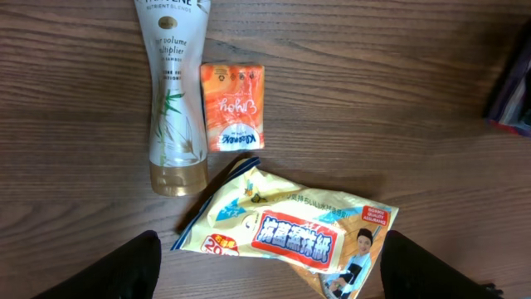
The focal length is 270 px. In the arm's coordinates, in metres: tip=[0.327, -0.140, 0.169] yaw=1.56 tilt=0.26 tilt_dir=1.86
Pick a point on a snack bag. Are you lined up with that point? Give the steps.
Snack bag: at (268, 218)
Where the gripper would land: (222, 126)
Error right in the picture ≈ 0.040 m
Error up in the picture ≈ -0.098 m
Picture right, in the arm's axes = (cos(yaw), sin(yaw)) = (cos(1.56), sin(1.56)) = (0.011, 1.000)
Picture up, in the arm's axes = (-sin(yaw), cos(yaw)) = (-1.000, 0.011)
Move = error right · picture right + error up · picture up = 0.040 · (0.011, 1.000) + (-0.098) · (-1.000, 0.011) = (0.098, 0.039) m
Goal = tip + move = (0.327, -0.140) + (0.098, 0.039) = (0.425, -0.101) m
Length of the move = √(0.098² + 0.039²) = 0.105 m
Lined up (within 0.02 m)? 0.105 ≥ 0.02, so no
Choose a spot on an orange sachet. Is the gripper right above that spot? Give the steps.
Orange sachet: at (233, 82)
Where the gripper would land: (222, 126)
Error right in the picture ≈ 0.011 m
Error up in the picture ≈ 0.036 m
Picture right, in the arm's axes = (cos(yaw), sin(yaw)) = (cos(1.56), sin(1.56)) = (0.011, 1.000)
Picture up, in the arm's axes = (-sin(yaw), cos(yaw)) = (-1.000, 0.011)
Move = error right · picture right + error up · picture up = 0.011 · (0.011, 1.000) + 0.036 · (-1.000, 0.011) = (-0.036, 0.011) m
Goal = tip + move = (0.327, -0.140) + (-0.036, 0.011) = (0.291, -0.129) m
Length of the move = √((-0.036)² + 0.011²) = 0.038 m
Lined up (within 0.02 m)? 0.038 ≥ 0.02, so no
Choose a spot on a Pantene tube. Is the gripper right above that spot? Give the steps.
Pantene tube: at (174, 19)
Where the gripper would land: (222, 126)
Error right in the picture ≈ -0.029 m
Error up in the picture ≈ 0.081 m
Picture right, in the arm's axes = (cos(yaw), sin(yaw)) = (cos(1.56), sin(1.56)) = (0.011, 1.000)
Picture up, in the arm's axes = (-sin(yaw), cos(yaw)) = (-1.000, 0.011)
Move = error right · picture right + error up · picture up = -0.029 · (0.011, 1.000) + 0.081 · (-1.000, 0.011) = (-0.081, -0.028) m
Goal = tip + move = (0.327, -0.140) + (-0.081, -0.028) = (0.246, -0.168) m
Length of the move = √((-0.081)² + (-0.028)²) = 0.086 m
Lined up (within 0.02 m)? 0.086 ≥ 0.02, so no
